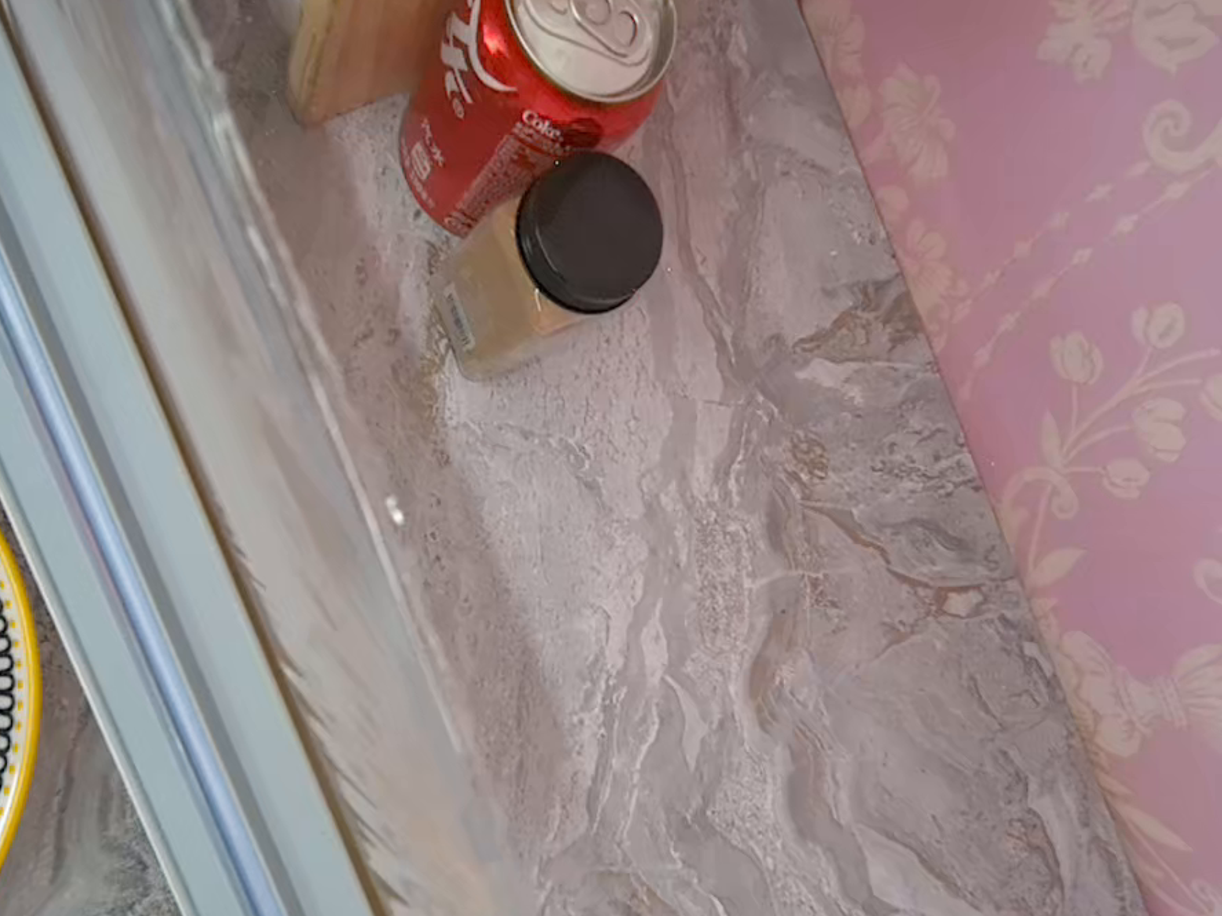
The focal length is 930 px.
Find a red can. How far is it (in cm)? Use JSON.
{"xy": [558, 30], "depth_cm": 26.1}
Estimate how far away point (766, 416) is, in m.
0.42
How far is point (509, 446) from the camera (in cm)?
36.7
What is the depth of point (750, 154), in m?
0.42
